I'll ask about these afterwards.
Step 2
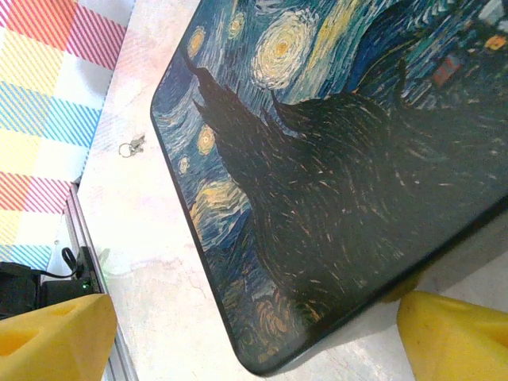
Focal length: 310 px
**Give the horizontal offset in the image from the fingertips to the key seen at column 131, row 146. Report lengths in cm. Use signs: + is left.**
17.7

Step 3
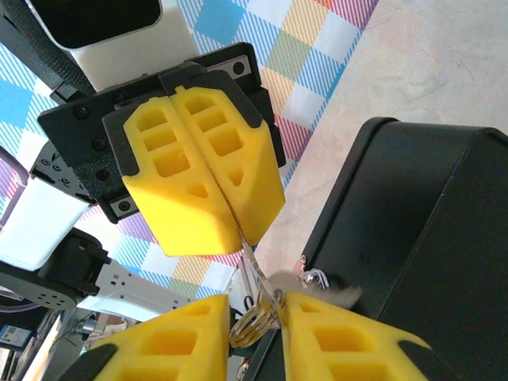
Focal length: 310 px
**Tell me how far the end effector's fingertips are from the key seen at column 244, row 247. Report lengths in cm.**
2.0

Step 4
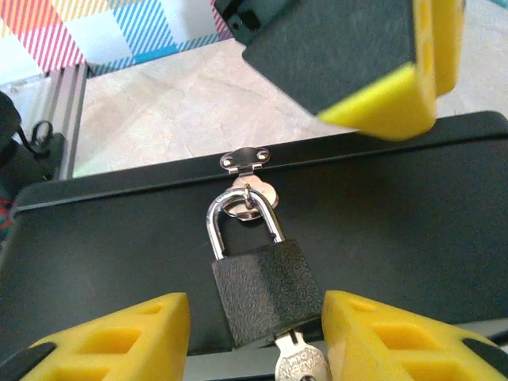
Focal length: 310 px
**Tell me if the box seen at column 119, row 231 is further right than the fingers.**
Nope.

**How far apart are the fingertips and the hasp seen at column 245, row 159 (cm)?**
6.7

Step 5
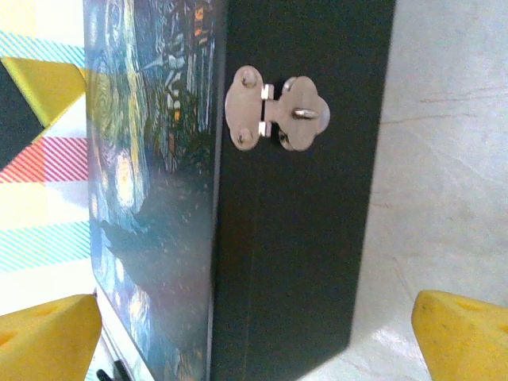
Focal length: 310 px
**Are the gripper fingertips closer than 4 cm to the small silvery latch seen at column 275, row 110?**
Nope.

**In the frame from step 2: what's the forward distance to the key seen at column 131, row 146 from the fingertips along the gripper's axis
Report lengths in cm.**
36.9

